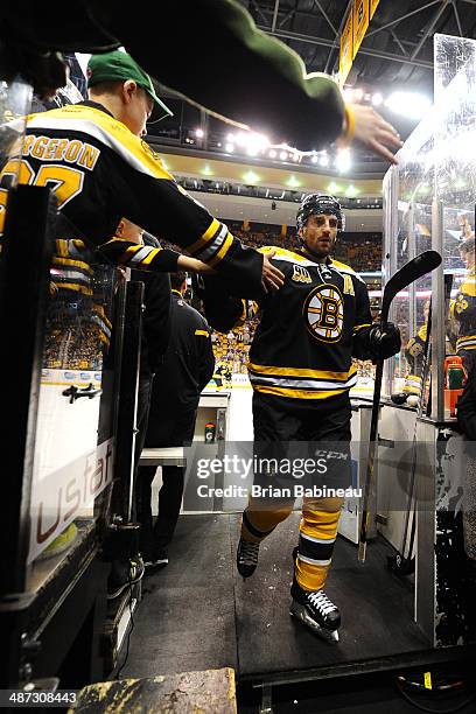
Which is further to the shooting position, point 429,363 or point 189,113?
point 189,113

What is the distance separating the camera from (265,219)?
975 centimetres

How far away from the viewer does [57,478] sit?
589 mm

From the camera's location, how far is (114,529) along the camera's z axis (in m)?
0.91

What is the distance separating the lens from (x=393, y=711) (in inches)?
45.6

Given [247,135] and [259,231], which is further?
[259,231]

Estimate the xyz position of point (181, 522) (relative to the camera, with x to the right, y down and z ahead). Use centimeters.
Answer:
(-38, 111, 234)

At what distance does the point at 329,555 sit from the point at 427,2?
7.08 meters

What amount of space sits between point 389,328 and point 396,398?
62 cm

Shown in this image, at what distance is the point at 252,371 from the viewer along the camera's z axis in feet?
5.24

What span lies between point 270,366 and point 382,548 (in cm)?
140

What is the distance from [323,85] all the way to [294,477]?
1.34 meters

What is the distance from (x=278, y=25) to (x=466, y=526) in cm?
697

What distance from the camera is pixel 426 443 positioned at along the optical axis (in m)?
1.50

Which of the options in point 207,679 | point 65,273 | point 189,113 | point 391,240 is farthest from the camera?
point 189,113

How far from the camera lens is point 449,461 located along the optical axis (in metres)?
1.43

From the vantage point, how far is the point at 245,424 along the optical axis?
3.10 meters

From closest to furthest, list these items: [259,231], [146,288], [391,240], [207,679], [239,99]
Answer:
[239,99] → [207,679] → [146,288] → [391,240] → [259,231]

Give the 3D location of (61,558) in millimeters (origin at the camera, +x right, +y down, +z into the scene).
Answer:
(-310, 353, 612)

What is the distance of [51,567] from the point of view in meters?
0.57

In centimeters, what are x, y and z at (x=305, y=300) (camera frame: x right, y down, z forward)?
(30, -25, 154)

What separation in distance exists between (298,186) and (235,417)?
6840mm
